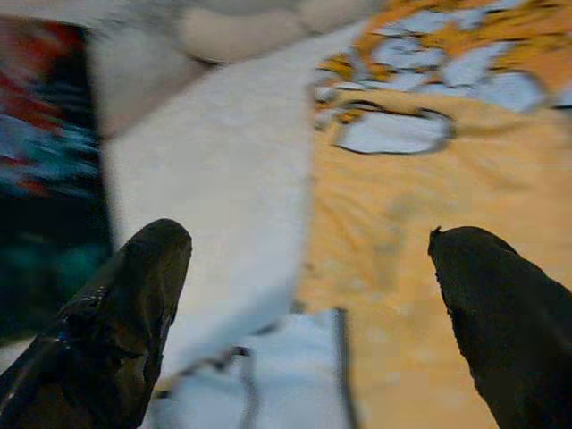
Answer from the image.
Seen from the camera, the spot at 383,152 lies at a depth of 35.4 cm.
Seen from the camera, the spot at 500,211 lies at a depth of 26.8 cm.
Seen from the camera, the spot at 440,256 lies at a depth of 9.9 cm.
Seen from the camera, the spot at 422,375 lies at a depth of 19.2 cm.
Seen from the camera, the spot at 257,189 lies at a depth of 50.2 cm.
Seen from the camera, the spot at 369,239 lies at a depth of 27.9 cm.
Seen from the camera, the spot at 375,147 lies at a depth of 36.5 cm.
